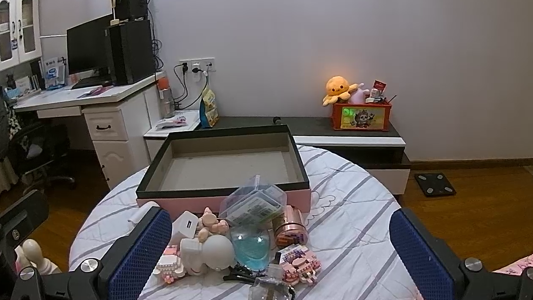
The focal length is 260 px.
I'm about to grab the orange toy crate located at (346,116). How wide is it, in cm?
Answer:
That'd be about 14.8 centimetres.
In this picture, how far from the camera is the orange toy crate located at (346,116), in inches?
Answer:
Roughly 55.9 inches from the viewpoint.
